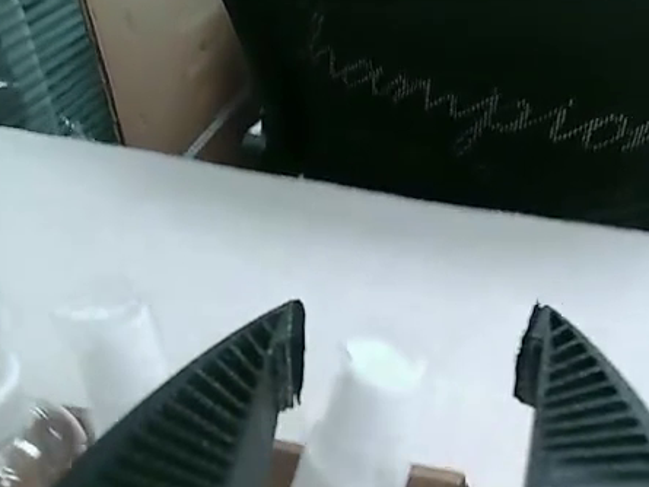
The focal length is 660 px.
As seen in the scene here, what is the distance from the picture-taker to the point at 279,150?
62.9cm

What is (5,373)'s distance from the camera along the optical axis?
15.8 centimetres

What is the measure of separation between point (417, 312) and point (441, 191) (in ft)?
0.69

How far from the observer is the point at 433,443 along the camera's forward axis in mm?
277

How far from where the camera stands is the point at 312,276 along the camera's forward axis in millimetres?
357

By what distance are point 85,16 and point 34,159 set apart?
0.56m

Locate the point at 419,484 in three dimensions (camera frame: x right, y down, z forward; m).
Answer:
(0.030, 0.075, 0.205)

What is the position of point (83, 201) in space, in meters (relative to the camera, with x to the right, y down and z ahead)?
(-0.148, -0.026, 0.417)

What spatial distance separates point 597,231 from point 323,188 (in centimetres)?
16.6

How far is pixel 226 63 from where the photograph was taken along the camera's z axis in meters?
1.22

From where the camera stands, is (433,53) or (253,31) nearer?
(433,53)

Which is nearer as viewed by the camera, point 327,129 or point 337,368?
point 337,368

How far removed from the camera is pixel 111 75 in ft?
3.18

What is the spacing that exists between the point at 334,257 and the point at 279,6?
222 mm

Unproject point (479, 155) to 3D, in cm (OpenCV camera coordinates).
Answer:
(11.5, -6.6, 48.1)

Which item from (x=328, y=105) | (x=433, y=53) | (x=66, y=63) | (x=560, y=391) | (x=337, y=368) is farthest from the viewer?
(x=66, y=63)

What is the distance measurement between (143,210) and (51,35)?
2.277 feet

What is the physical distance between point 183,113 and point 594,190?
2.639 ft

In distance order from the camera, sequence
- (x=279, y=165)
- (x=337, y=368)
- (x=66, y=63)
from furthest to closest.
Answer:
(x=66, y=63), (x=279, y=165), (x=337, y=368)

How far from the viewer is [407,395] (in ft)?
0.45

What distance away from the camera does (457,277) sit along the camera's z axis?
1.147 ft

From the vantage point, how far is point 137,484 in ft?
0.28

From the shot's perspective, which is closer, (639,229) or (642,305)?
(642,305)
